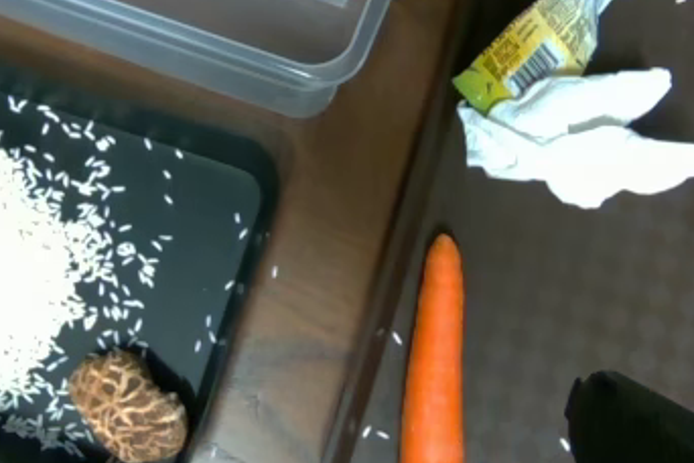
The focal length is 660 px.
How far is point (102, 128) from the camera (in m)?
0.366
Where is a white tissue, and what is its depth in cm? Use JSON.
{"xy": [554, 139], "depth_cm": 32.6}
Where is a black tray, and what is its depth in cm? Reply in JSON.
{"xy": [640, 287], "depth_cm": 34.1}
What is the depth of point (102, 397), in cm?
31.5
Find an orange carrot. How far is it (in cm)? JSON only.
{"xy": [433, 386], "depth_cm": 31.5}
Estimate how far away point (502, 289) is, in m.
0.343
